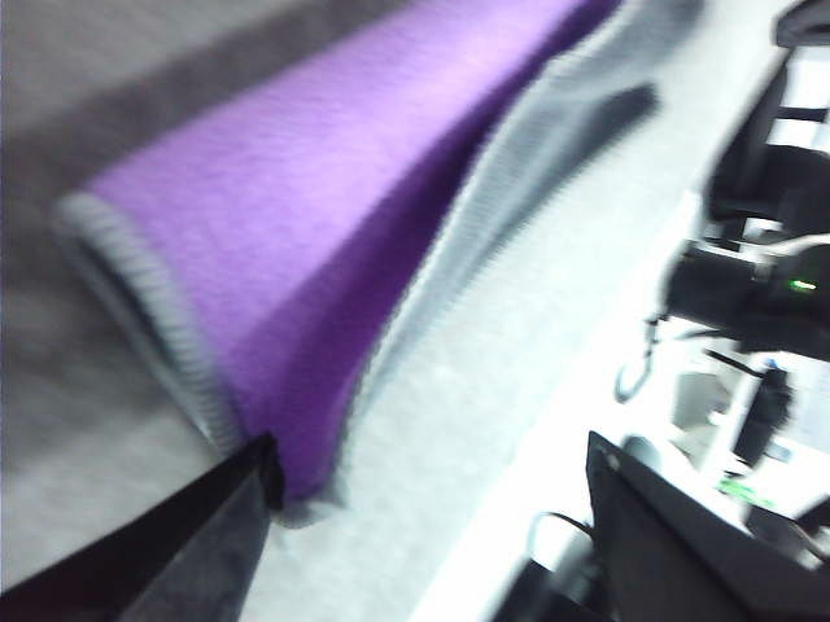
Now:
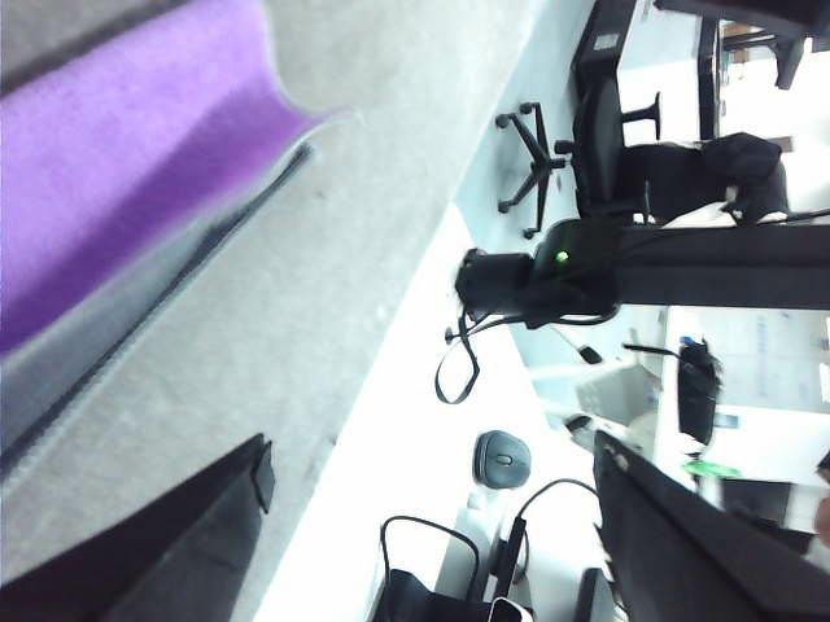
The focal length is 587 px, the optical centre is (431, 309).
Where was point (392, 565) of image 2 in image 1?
[531, 555]
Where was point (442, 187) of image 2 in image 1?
[694, 167]
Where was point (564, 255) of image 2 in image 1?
[808, 285]
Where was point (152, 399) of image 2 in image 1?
[437, 363]
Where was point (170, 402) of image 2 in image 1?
[448, 368]
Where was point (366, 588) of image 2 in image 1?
[508, 575]
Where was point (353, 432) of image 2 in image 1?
[550, 420]
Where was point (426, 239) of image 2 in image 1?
[663, 223]
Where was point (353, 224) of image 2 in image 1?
[626, 196]
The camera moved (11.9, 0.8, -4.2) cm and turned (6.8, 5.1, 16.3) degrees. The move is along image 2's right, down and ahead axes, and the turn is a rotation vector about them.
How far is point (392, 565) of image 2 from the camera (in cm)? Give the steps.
Match in image 1: (531, 555)
Lens distortion: small
Without the rotation = (531, 555) rotated by (-6.8, -5.1, -16.3) degrees = (560, 603)
Parallax in x = 560 - 392 = 168 px
Pixels from centre = 560 - 431 = 129 px
Depth = (focal length * move right - pixels from centre * move ahead) / parallax = (587 * 11.9 - 129 * (-4.2)) / 168 = (6985.3 - (-541.8)) / 168 = 7527.1 / 168 = 44.8 cm
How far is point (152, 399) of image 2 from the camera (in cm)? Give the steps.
Match in image 1: (437, 363)
Lens distortion: small
Without the rotation = (437, 363) rotated by (-6.8, -5.1, -16.3) degrees = (410, 437)
Parallax in x = 410 - 152 = 258 px
Pixels from centre = 410 - 431 = -21 px
Depth = (focal length * move right - pixels from centre * move ahead) / parallax = (587 * 11.9 - (-21) * (-4.2)) / 258 = (6985.3 - 88.2) / 258 = 6897.1 / 258 = 26.7 cm
